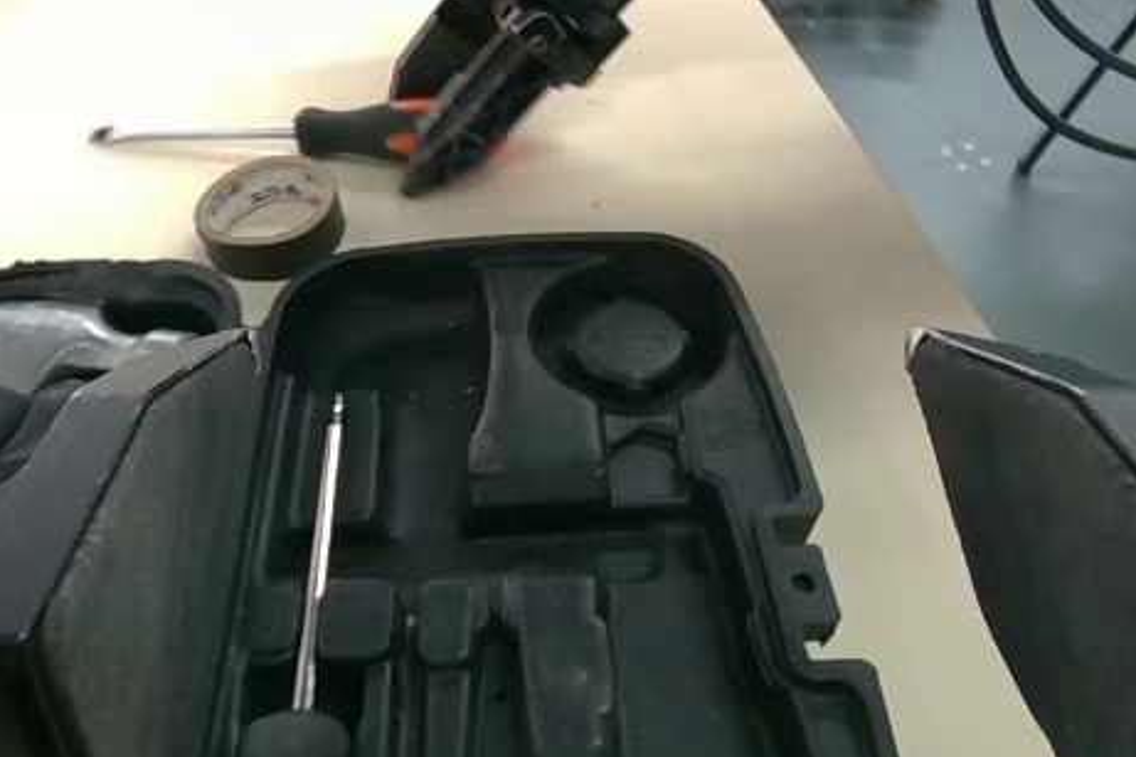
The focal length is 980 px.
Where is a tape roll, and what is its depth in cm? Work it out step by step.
Location: (267, 215)
Edges: (205, 252), (335, 187)
Span in pixels = √((335 - 205)² + (252 - 187)²) = 145 px
True span ≈ 5.2 cm
Depth = focal length × true span / span in pixels = 980 × 5.2 / 145 = 35.1 cm
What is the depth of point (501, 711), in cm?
21.1
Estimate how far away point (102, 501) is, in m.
0.07
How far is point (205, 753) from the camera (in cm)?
20.0
